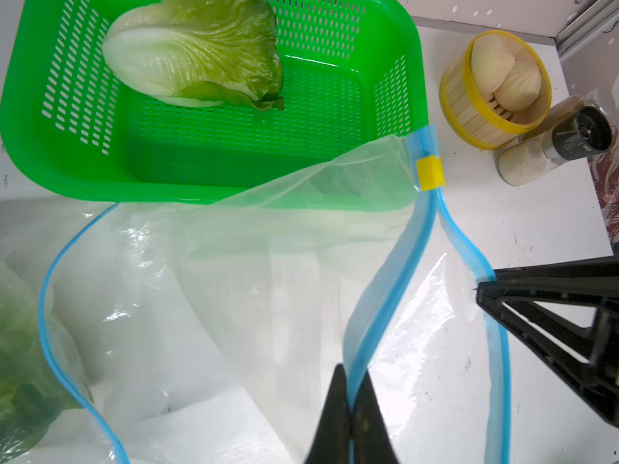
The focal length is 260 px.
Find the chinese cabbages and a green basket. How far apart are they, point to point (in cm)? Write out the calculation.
Chinese cabbages: at (191, 54), depth ≈ 26.1 cm
Green basket: at (73, 169), depth ≈ 22.9 cm
Gap in the image plane ≈ 14.0 cm
Depth gap = 26.1 − 22.9 = 3.2 cm
Distance = √(gap in the image plane² + depth gap²) = √(14.0² + 3.2²) = 14.4 cm
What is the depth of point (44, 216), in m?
0.275
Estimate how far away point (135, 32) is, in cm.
24.8
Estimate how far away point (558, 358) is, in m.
0.143
